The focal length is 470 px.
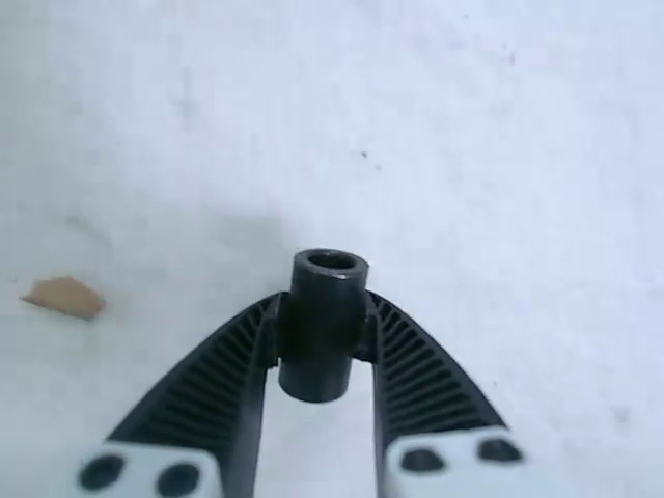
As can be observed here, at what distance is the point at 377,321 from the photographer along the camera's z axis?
0.118 meters

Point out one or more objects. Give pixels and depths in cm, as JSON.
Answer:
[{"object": "scrap", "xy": [65, 297], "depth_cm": 15.8}]

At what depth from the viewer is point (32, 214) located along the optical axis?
0.158 meters

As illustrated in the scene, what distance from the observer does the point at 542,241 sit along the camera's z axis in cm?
17.5

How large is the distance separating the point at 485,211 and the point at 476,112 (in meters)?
0.036

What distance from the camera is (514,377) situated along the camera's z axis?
0.589 feet

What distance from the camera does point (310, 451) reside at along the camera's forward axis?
17.6cm

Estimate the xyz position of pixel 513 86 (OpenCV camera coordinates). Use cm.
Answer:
(6.2, -5.9, 16.9)

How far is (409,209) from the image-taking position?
0.169m

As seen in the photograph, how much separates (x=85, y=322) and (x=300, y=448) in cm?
8.9

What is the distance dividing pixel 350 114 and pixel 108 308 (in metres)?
0.108

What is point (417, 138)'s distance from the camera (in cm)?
16.7

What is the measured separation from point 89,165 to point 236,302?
6.7 cm

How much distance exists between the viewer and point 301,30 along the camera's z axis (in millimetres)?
159

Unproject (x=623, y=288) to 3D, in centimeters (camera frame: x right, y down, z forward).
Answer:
(10.8, 1.5, 18.1)
